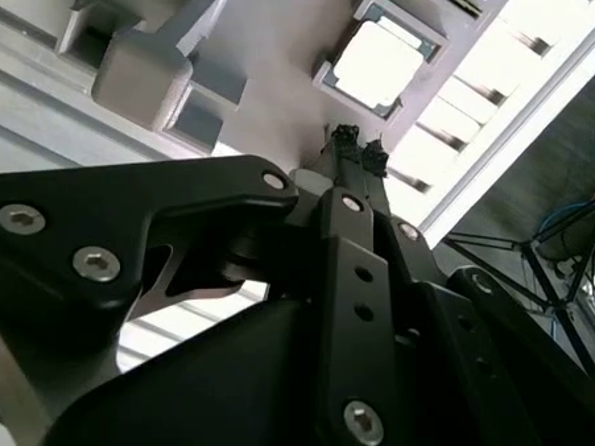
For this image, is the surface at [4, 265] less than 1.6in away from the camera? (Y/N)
N
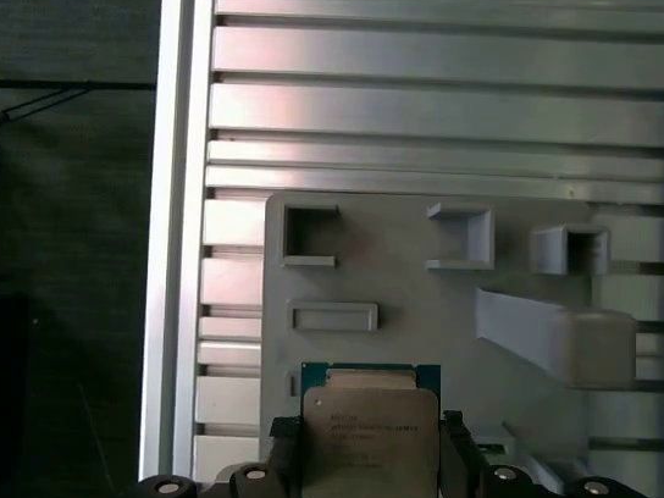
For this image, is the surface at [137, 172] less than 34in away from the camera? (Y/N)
N
